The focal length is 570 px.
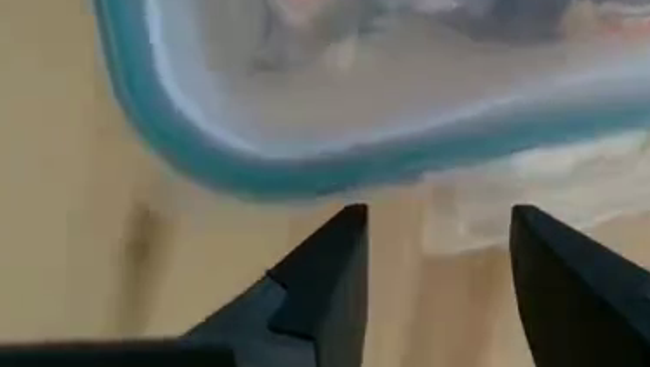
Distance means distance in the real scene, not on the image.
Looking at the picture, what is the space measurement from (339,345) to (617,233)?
0.149m

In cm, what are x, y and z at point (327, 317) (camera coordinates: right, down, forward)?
(0.1, 1.6, 6.9)

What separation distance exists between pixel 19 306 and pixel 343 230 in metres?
0.122

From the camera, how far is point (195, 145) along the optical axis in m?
0.167

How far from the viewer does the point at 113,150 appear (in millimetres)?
171

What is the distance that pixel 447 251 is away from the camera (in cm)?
18.3

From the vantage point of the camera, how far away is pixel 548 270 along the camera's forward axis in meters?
0.083

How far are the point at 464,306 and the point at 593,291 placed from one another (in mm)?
121

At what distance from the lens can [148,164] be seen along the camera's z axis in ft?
0.565

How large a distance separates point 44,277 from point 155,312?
3.2cm

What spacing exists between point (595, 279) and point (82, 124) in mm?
146

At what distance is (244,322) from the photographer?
6.6cm

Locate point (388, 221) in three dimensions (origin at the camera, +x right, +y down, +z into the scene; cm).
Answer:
(2.1, 1.2, 18.1)

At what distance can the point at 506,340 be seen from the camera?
18.9cm

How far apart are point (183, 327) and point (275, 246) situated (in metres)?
0.036

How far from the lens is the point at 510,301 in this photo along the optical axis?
0.187 metres

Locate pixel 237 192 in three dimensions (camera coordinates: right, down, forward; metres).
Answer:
(-0.025, 0.002, 0.174)

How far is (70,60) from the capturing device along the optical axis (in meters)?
0.167

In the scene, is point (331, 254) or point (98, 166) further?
point (98, 166)

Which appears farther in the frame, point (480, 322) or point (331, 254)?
point (480, 322)

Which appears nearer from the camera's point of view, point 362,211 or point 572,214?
point 362,211
